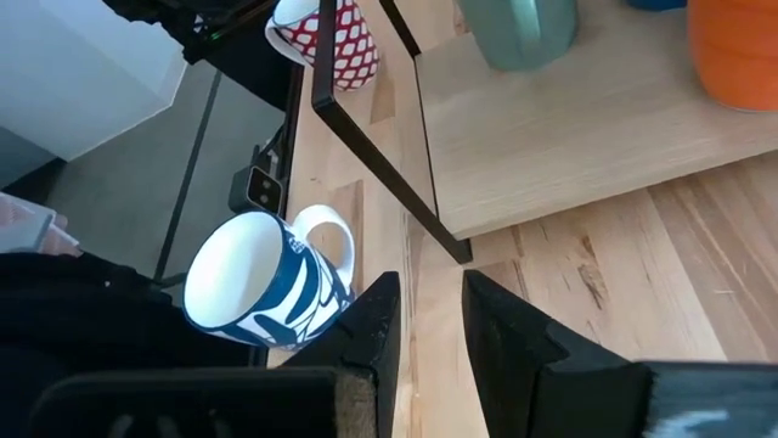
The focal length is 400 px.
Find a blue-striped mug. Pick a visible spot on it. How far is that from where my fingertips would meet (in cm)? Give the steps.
Where the fingertips would meet: at (433, 287), depth ≈ 10.9 cm
Blue-striped mug: at (269, 293), depth ≈ 22.9 cm
Ahead = object depth - fingertip depth = 22.9 - 10.9 = 12.0 cm
Right of the fingertips ≈ -8.4 cm
Down from the fingertips ≈ 2.5 cm
Distance = sqrt(ahead^2 + right^2 + down^2) = sqrt(12.0^2 + (-8.4)^2 + 2.5^2) = 14.9 cm
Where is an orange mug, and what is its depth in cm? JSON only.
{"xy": [733, 24], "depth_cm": 17.3}
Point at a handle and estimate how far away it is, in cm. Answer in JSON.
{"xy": [317, 214], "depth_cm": 26.0}
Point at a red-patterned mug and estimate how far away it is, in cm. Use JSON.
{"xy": [293, 23], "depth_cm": 38.6}
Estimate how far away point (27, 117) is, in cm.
295.2
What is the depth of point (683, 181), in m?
0.257
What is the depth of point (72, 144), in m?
3.216
